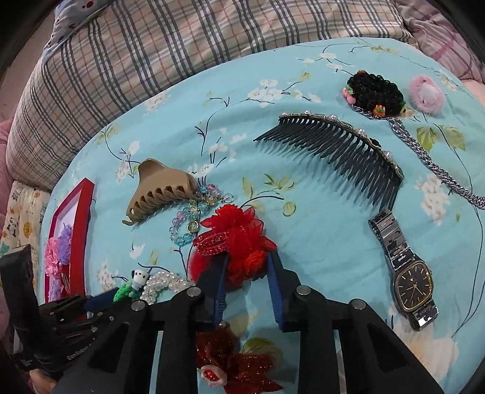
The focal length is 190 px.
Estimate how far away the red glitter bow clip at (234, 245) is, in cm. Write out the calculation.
Actual size ≈ 5.1 cm
Endpoints: (194, 239), (270, 251)
Apparent size = √((270 - 194)² + (251 - 239)²) = 77 px
Depth = focal length × actual size / apparent size = 190 × 5.1 / 77 = 12.6 cm
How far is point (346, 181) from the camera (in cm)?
11.8
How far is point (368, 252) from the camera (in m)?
0.095
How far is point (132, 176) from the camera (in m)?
0.245
